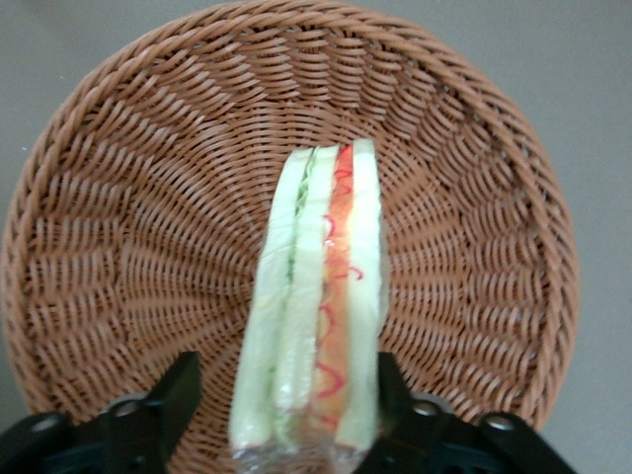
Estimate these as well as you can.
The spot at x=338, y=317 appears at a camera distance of 131mm.
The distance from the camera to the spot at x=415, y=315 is 227mm.
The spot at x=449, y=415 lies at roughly 110mm from the camera.
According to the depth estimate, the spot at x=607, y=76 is 238mm from the camera.
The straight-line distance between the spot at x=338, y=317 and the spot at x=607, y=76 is 242mm.
